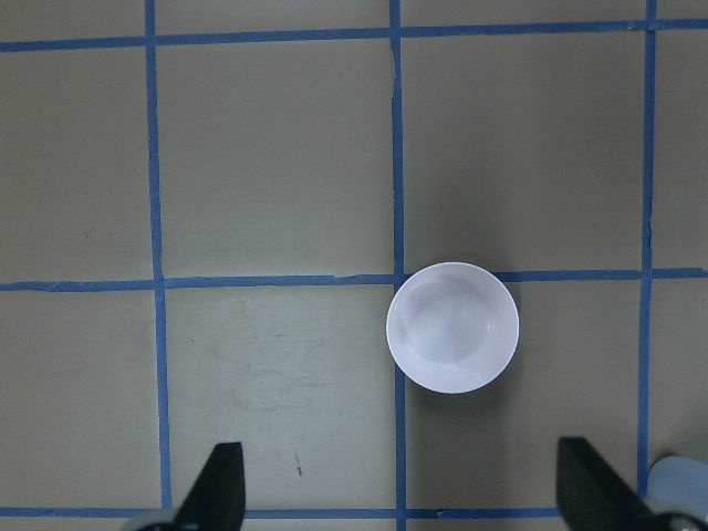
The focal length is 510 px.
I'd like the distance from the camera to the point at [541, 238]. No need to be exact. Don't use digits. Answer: fifty centimetres
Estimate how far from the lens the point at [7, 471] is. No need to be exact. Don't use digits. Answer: fifty-two centimetres
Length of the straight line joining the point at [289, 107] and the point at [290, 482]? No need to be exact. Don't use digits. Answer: thirty-seven centimetres
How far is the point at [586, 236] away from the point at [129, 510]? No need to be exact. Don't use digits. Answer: fifty-three centimetres
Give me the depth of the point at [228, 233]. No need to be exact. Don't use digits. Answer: fifty-one centimetres
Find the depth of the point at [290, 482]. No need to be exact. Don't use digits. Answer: fifty-two centimetres
